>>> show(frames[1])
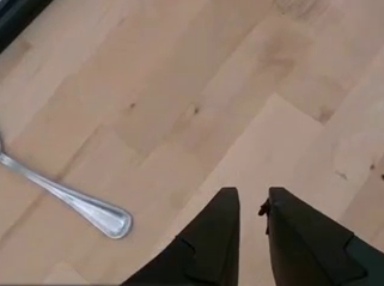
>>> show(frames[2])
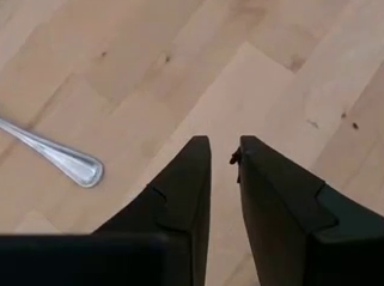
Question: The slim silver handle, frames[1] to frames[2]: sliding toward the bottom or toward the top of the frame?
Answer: toward the top

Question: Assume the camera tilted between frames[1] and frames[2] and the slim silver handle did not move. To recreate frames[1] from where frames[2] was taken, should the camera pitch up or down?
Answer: up

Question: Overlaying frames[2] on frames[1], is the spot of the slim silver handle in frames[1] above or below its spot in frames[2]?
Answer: below

